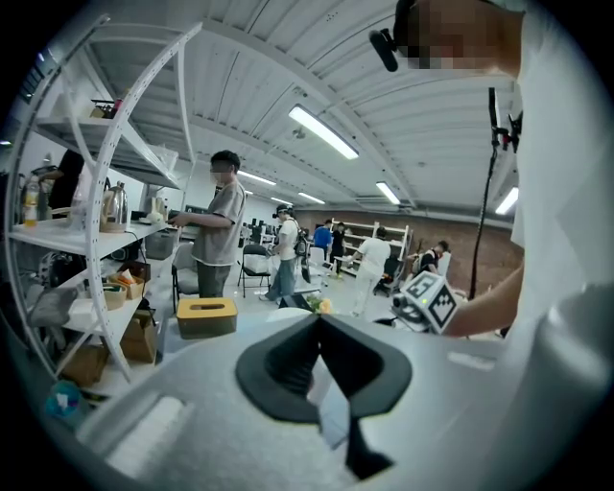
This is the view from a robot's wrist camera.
[INFO] depth at the spot at (340, 275): 15.0 ft
[INFO] the spot at (253, 176) depth: 12.8 ft
[INFO] the spot at (313, 216) z-depth: 19.3 ft
[INFO] straight-line distance the spot at (313, 216) to the spot at (307, 282): 12.3 ft
[INFO] d(the spot at (340, 275), the spot at (444, 265)): 9.9 ft
